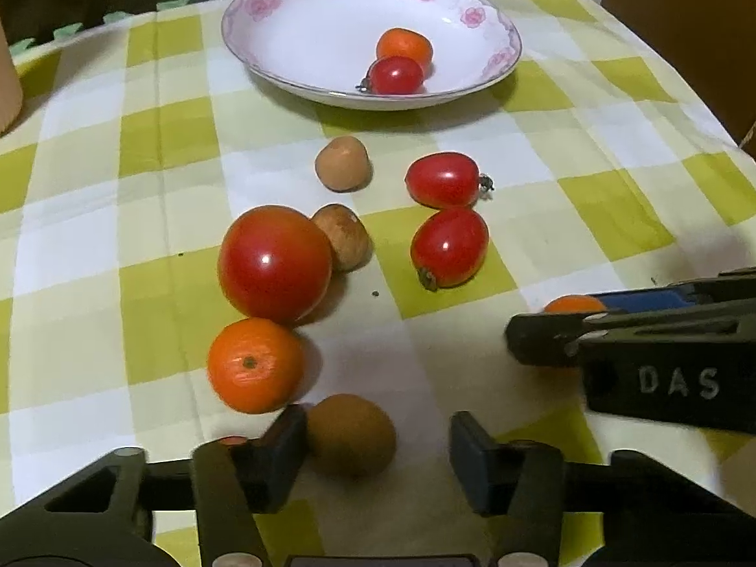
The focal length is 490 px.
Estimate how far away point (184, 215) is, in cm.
20.7
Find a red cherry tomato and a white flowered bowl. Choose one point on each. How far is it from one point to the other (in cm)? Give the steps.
Red cherry tomato: pixel (274, 256), depth ≈ 15.5 cm
White flowered bowl: pixel (306, 28), depth ≈ 28.2 cm
Gap in the image plane ≈ 17.1 cm
Depth gap = 28.2 - 15.5 = 12.7 cm
Distance = √(gap in the image plane² + depth gap²) = √(17.1² + 12.7²) = 21.3 cm
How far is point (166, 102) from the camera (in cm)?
24.6
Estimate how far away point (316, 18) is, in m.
0.29
